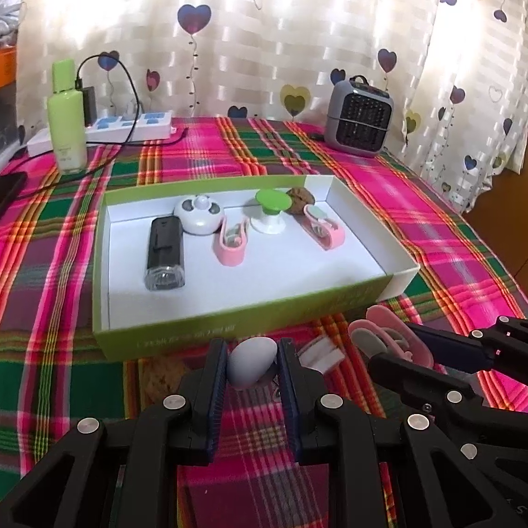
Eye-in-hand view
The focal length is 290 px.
Suppose the image were accidentally flipped horizontally. Would the power strip then show up to the right or left of the green bottle near (x=66, y=102)? left
To pan the camera from the green bottle near (x=66, y=102) toward the round white gadget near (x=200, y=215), which way should it turn, right or left? right
Would a camera move just long enough to touch the green bottle near (x=66, y=102) be too short to touch the power strip? yes
Suppose the image were accidentally flipped left-to-right. On which side of centre would the power strip then be, left or right? right
Moving straight from the camera at a steady speed, which of the round white gadget or the power strip would be reached sooner? the round white gadget
